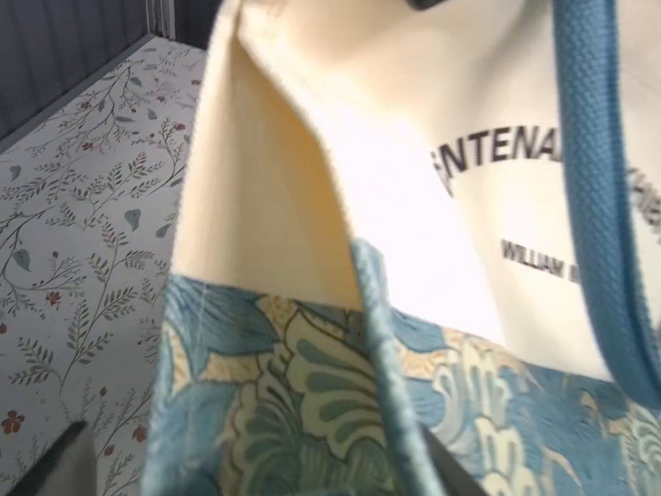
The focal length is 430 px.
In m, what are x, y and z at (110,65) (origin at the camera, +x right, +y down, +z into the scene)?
(-0.368, -0.285, 0.650)

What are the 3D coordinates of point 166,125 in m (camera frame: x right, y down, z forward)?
(-0.231, -0.161, 0.572)

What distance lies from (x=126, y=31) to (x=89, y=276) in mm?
497

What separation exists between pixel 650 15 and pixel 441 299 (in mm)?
131

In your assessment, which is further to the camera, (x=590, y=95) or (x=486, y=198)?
(x=486, y=198)

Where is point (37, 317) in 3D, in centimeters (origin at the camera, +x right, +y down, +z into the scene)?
(-27.0, 6.2, 36.7)

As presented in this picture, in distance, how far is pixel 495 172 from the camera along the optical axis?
0.563 feet

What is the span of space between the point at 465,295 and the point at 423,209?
0.036 m

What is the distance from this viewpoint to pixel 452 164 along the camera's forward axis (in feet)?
0.536

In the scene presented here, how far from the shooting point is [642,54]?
0.195 m

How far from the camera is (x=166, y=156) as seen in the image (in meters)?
0.533

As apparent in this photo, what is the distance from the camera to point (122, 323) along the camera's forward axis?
38.6cm

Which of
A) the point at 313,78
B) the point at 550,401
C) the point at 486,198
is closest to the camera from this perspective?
the point at 313,78

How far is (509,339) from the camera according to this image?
0.613 ft

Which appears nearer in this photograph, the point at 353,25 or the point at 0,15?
the point at 353,25

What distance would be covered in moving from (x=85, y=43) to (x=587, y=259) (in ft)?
2.319

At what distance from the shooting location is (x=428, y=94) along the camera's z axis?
148mm

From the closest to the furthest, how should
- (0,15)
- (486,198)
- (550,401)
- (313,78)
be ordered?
(313,78) < (486,198) < (550,401) < (0,15)

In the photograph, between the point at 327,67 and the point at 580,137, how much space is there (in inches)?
3.17

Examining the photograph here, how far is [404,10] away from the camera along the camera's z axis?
0.126 meters

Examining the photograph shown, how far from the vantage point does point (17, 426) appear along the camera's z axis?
31.5 centimetres

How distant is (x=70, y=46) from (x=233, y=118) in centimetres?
64.4

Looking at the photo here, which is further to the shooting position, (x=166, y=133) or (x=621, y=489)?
(x=166, y=133)
